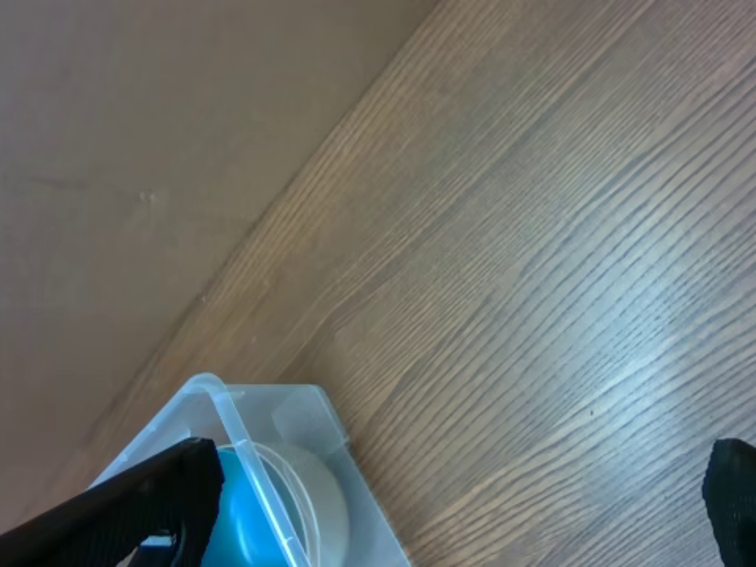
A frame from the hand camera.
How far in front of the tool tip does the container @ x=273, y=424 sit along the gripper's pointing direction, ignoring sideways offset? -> 12.4 in along the approach axis.
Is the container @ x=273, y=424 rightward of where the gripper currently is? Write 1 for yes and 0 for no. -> 0
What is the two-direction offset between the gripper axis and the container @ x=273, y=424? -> Move 7.0 in to the left and 10.1 in down.
